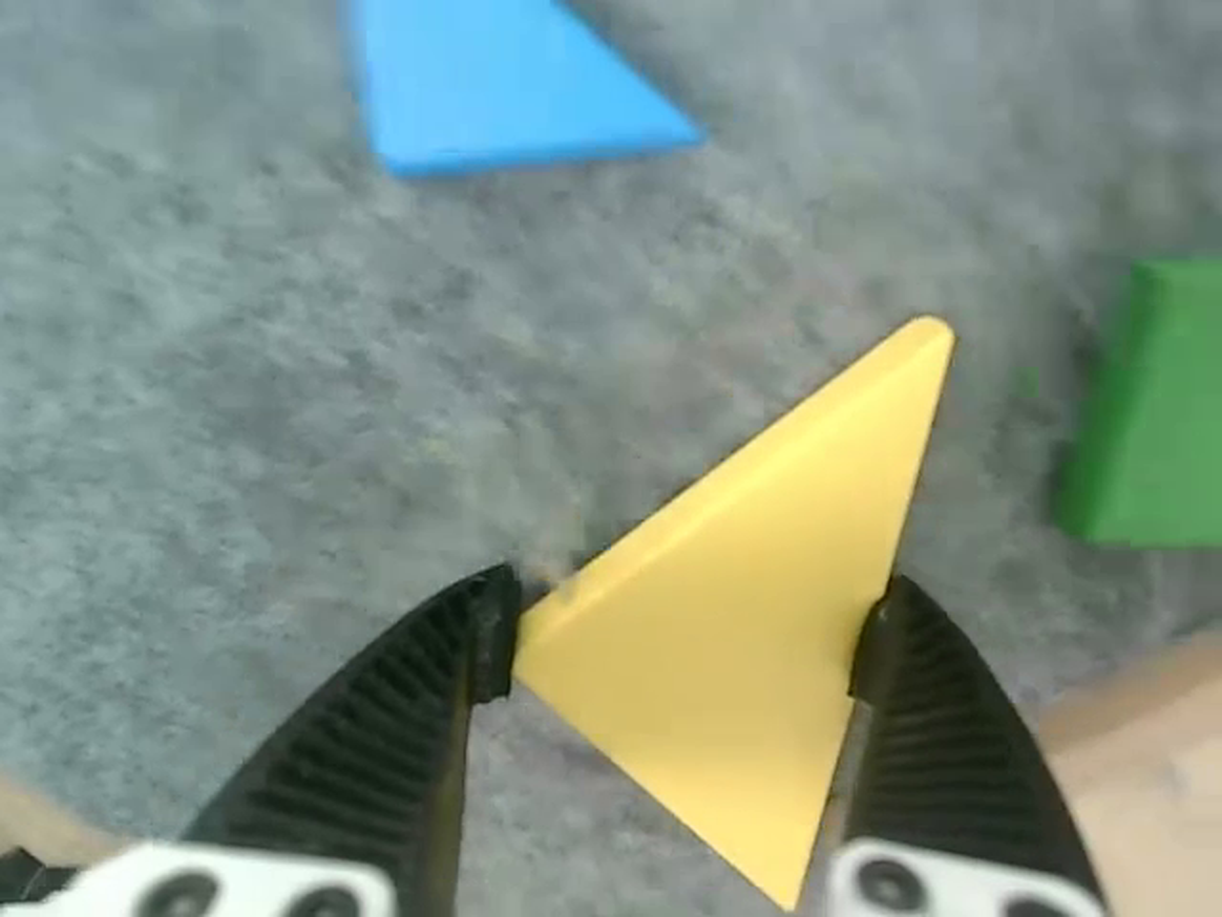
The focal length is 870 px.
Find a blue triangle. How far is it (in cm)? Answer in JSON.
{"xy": [497, 86], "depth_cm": 9.5}
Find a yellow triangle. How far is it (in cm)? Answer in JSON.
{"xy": [736, 639], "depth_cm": 12.4}
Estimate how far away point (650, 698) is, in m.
0.127
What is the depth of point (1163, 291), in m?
0.106
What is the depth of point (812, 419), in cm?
11.9
